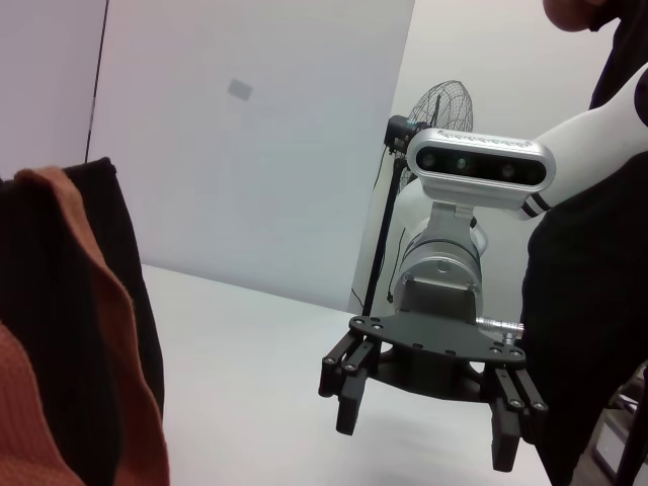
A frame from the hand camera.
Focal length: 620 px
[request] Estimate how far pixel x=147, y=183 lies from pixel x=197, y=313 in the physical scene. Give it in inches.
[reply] 9.9
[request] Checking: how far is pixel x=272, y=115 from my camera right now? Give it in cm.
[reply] 81.4
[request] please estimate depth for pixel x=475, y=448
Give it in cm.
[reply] 50.1
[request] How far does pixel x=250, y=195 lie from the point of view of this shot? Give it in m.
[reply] 0.837
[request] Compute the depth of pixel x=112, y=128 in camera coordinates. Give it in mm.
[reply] 839
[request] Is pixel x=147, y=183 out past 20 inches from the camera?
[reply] Yes
